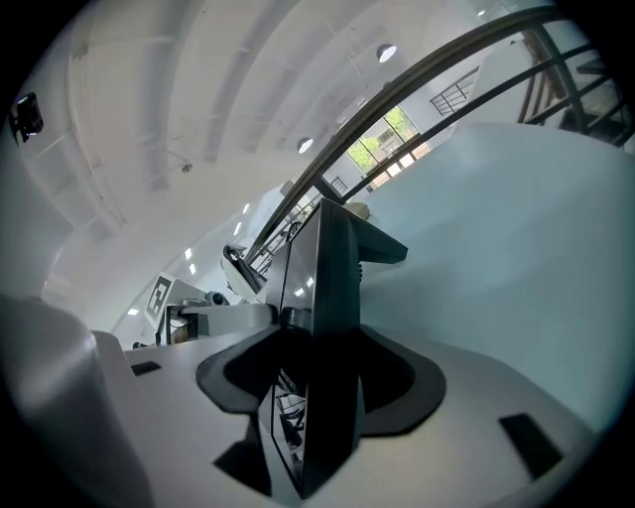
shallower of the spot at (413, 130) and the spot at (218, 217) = spot at (218, 217)
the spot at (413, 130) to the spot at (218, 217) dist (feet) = 24.8
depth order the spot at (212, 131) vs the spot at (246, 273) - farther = spot at (212, 131)
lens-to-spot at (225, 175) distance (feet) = 11.1
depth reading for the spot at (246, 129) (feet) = 10.2
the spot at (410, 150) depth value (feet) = 1.6
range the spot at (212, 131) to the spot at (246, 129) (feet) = 3.3
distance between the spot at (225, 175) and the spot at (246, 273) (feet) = 12.3
